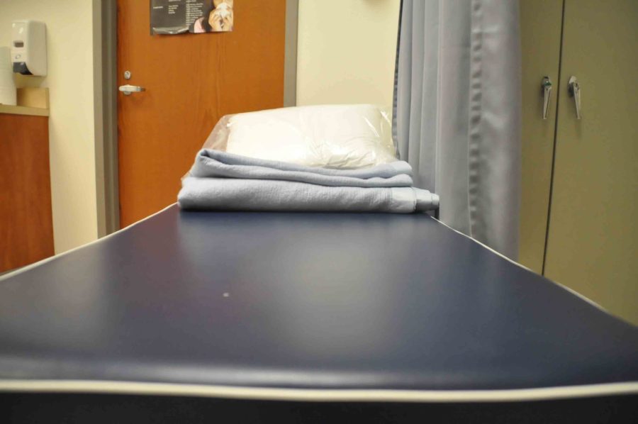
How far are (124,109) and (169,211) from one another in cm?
114

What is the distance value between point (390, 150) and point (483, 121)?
0.46 metres

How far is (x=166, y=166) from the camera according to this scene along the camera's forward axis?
1.55m

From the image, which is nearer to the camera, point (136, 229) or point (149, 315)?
point (149, 315)

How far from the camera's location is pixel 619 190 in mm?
738

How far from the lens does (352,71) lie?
134 centimetres

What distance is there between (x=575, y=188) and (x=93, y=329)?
834 mm

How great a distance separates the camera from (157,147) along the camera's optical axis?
1.54 metres

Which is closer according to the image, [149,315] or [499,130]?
[149,315]

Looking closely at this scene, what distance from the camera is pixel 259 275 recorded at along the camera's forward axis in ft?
1.05

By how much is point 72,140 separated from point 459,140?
1660 mm

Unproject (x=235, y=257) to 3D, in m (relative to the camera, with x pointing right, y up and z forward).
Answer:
(-0.08, -0.05, 0.37)

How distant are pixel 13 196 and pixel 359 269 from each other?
1.77 m

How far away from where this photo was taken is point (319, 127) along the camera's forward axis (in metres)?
1.04

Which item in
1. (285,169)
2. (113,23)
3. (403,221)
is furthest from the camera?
(113,23)

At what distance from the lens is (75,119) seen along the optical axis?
5.23ft

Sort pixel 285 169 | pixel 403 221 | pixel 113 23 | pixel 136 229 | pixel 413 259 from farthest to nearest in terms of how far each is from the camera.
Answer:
pixel 113 23 → pixel 285 169 → pixel 403 221 → pixel 136 229 → pixel 413 259

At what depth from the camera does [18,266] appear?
5.08 ft

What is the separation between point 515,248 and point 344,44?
3.36ft

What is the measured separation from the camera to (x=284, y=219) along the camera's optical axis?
2.00 ft

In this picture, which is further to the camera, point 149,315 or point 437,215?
point 437,215

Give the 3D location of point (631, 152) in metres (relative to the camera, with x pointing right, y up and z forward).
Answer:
(0.62, 0.12, 0.73)

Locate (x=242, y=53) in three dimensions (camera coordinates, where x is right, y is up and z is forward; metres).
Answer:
(-0.30, 0.61, 1.42)
